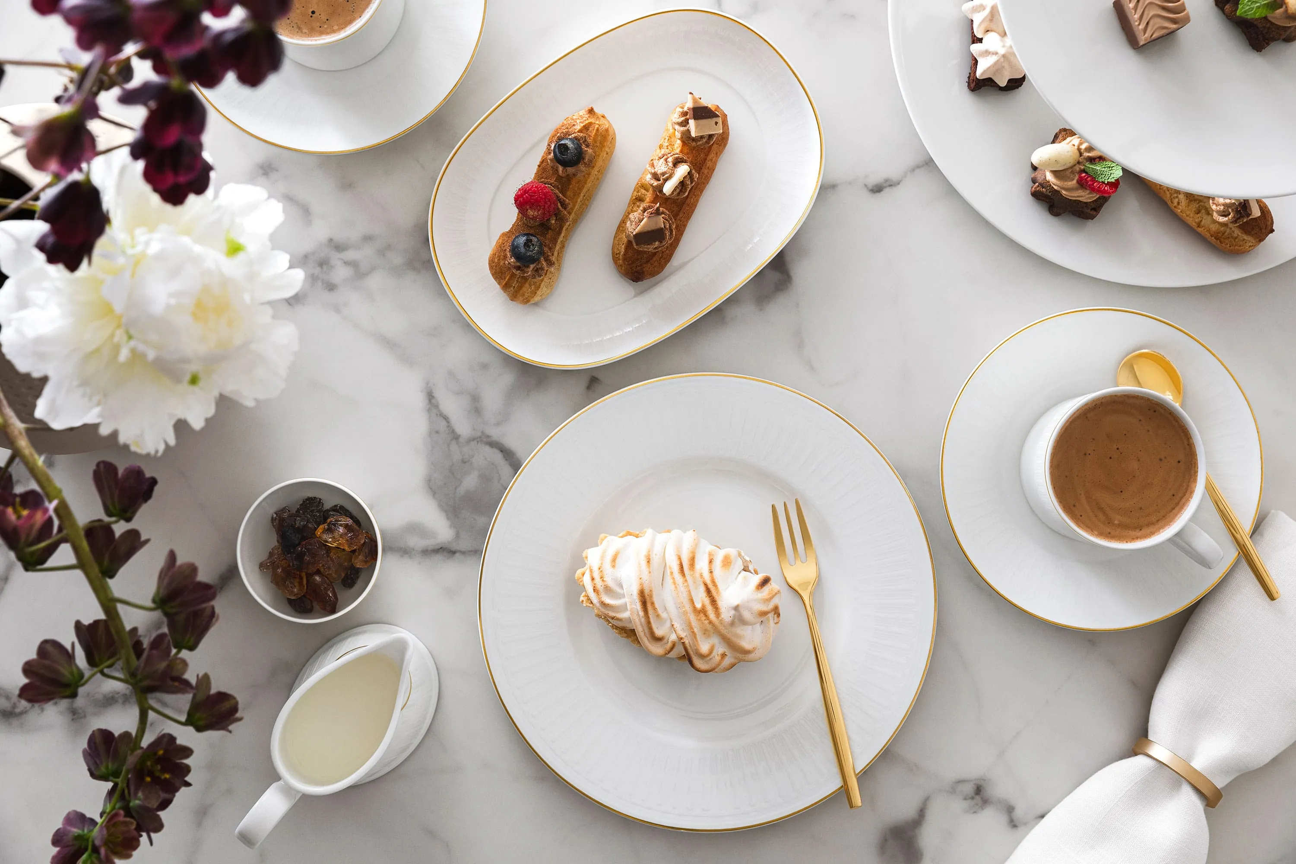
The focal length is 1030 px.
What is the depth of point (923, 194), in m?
0.516
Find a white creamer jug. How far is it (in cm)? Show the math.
Location: (346, 720)
Endpoints: (240, 840), (416, 640)
Span in the image = √((416 − 240)² + (840 − 640)²) = 266 px
Actual span ≈ 12.2 cm
Distance = focal length × actual span ÷ span in the image = 1030 × 12.2 ÷ 266 = 47.2 cm
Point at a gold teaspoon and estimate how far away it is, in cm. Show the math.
Location: (1173, 391)
Endpoints: (1137, 352), (1277, 598)
Span in the image = √((1277 − 1137)² + (598 − 352)²) = 283 px
Actual span ≈ 13.4 cm
Distance = focal length × actual span ÷ span in the image = 1030 × 13.4 ÷ 283 = 48.8 cm
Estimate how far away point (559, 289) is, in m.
0.507
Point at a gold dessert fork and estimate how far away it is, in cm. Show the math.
Location: (804, 589)
Endpoints: (786, 501), (856, 805)
Span in the image = √((856 − 786)² + (805 − 501)²) = 312 px
Actual span ≈ 14.7 cm
Distance = focal length × actual span ÷ span in the image = 1030 × 14.7 ÷ 312 = 48.5 cm
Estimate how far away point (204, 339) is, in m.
0.294
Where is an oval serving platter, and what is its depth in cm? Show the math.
Location: (638, 118)
Endpoints: (459, 309), (793, 71)
Span in the image = √((793 − 459)² + (309 − 71)²) = 410 px
Actual span ≈ 20.0 cm
Distance = focal length × actual span ÷ span in the image = 1030 × 20.0 ÷ 410 = 50.2 cm
